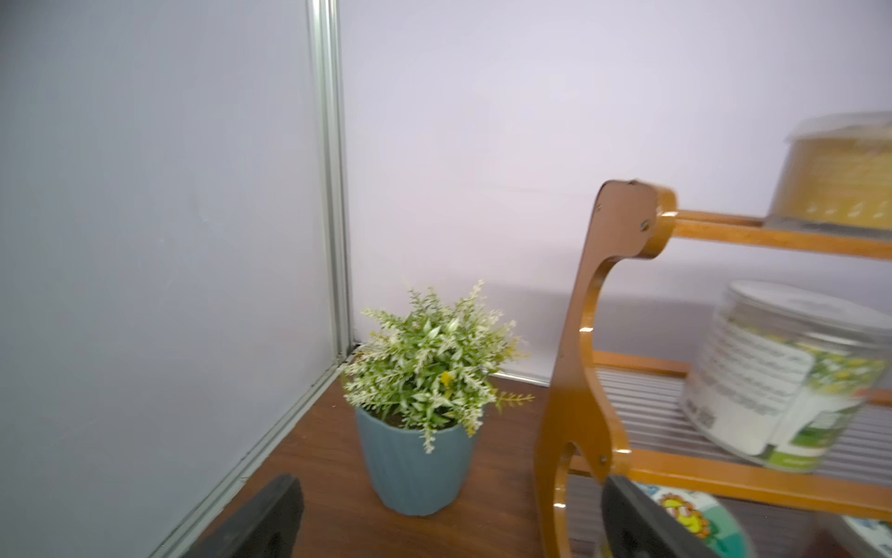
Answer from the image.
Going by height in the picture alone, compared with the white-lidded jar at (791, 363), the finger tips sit lower.
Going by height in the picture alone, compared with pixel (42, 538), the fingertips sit higher.
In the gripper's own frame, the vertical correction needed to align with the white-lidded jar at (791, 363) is 3 centimetres down.
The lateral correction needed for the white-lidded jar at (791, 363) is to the right.
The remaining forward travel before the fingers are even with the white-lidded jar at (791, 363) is 9 centimetres.
